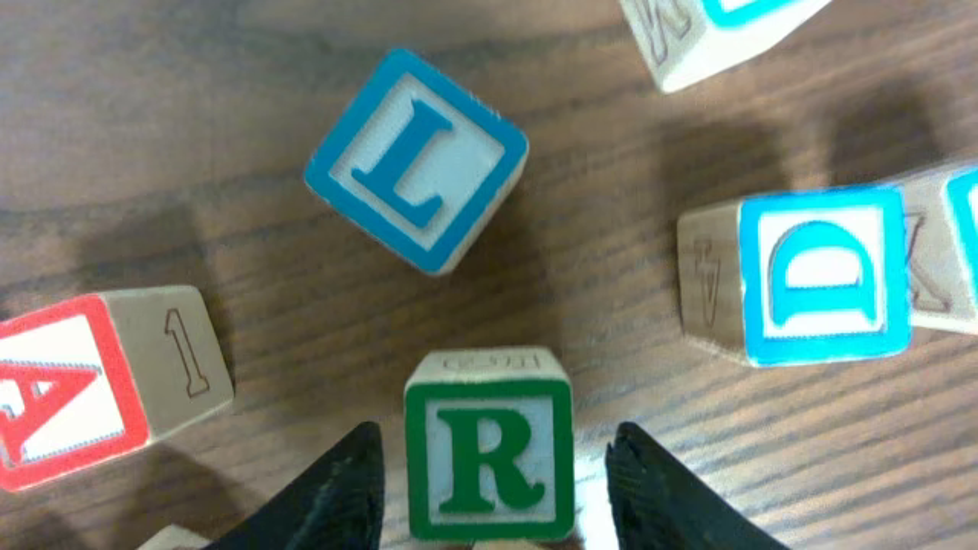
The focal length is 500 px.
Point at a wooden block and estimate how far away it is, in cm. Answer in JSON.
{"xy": [416, 165], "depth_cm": 8.8}
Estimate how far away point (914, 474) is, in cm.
12.0
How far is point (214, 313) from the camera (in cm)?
11.8
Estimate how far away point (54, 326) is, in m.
0.087
